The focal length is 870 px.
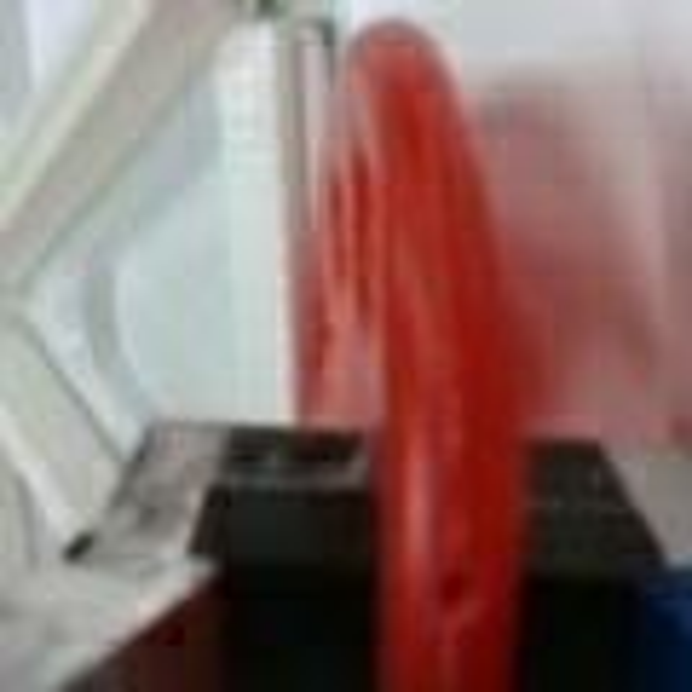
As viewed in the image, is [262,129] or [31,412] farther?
[31,412]

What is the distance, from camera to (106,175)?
126 millimetres

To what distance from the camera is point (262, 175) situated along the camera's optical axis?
9.4 centimetres

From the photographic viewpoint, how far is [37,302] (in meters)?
0.14

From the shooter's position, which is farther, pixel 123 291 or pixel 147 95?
pixel 123 291

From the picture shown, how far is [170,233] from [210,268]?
0.035 ft

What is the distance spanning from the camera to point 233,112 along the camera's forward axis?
3.71 inches

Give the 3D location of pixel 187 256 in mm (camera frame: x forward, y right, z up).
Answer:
(124, -26, 17)

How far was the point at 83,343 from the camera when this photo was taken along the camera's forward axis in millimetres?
141

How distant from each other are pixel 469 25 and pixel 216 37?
0.03 meters

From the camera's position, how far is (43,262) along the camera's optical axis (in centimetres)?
14.0

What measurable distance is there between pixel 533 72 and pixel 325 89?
0.086ft

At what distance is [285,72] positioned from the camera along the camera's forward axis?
9.3 cm

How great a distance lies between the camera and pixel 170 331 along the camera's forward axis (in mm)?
131

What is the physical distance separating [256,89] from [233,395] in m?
0.04

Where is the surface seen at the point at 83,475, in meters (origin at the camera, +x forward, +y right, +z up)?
(0.129, -0.043, -0.015)

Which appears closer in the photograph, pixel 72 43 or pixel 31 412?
pixel 72 43

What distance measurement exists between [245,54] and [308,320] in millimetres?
29

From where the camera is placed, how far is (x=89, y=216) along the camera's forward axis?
0.434 feet

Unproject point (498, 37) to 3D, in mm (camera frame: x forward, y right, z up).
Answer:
(73, 10, 28)

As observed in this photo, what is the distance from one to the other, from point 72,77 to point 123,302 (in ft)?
0.12
